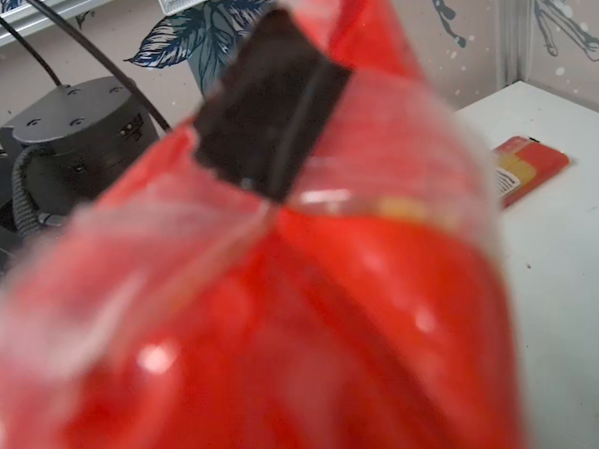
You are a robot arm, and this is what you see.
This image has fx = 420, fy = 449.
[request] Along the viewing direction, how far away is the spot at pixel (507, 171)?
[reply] Around 552 millimeters.
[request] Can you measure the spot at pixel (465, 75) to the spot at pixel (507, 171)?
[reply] Looks like 300 millimeters.
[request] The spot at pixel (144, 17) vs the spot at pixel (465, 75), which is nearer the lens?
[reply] The spot at pixel (144, 17) is closest.
